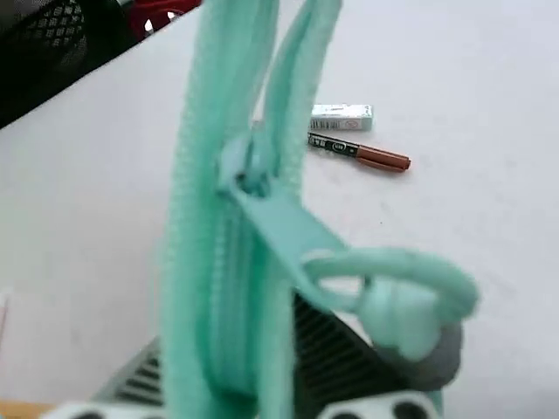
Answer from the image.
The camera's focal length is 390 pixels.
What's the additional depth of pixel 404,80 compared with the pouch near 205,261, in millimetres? 231 mm
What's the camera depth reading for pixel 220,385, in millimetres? 128 mm
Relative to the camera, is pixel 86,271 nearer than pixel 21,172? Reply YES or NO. YES
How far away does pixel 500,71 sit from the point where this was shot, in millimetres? 346 mm
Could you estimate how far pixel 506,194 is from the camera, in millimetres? 283 mm
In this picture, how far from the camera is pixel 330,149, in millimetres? 320 mm
